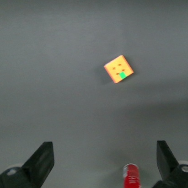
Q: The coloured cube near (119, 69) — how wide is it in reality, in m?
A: 0.058 meters wide.
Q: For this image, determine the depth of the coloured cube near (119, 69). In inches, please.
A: Looks like 18.6 inches.
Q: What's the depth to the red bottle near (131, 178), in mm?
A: Around 514 millimeters.
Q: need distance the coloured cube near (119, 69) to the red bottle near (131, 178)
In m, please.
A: Somewhere around 0.319 meters.
